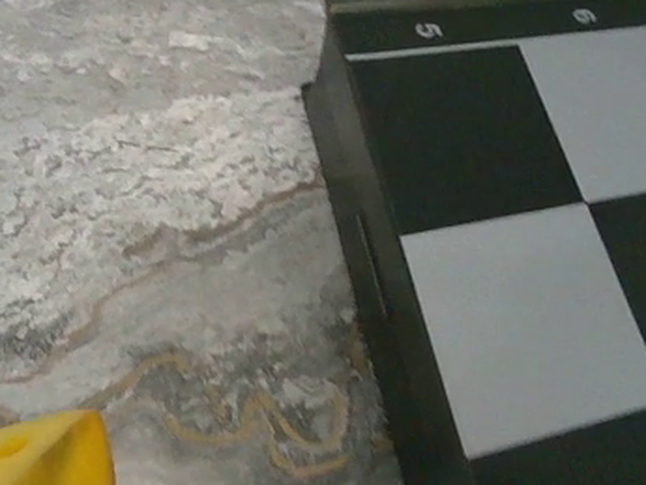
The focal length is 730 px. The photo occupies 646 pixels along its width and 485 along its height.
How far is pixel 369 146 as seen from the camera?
0.464ft

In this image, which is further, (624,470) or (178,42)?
(178,42)

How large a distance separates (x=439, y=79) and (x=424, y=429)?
0.228 ft

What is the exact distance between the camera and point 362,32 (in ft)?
0.497

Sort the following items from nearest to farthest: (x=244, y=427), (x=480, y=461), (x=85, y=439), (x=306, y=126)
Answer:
1. (x=85, y=439)
2. (x=480, y=461)
3. (x=244, y=427)
4. (x=306, y=126)

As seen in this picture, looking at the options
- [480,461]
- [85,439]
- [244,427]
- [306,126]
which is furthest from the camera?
[306,126]

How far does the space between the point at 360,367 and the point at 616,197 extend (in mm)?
67

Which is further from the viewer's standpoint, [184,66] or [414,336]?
[184,66]

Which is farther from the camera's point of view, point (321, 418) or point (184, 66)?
point (184, 66)

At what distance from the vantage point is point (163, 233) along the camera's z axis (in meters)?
0.172

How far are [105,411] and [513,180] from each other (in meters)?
0.095

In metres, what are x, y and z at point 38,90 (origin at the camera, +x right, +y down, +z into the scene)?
(-0.070, -0.037, 0.181)

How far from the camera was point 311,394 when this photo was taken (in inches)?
6.40

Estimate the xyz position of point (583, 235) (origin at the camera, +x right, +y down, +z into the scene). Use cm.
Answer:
(5.1, -0.1, 14.0)

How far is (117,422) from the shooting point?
0.155m

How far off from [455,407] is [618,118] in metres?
0.074

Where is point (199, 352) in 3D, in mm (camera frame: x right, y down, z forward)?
(-26, 23, 163)

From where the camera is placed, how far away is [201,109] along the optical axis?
185mm

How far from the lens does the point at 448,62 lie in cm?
15.2

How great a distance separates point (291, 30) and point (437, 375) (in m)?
0.112

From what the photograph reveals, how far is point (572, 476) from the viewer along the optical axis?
4.84 inches

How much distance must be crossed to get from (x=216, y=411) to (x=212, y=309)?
22 millimetres

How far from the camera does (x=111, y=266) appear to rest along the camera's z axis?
0.167m
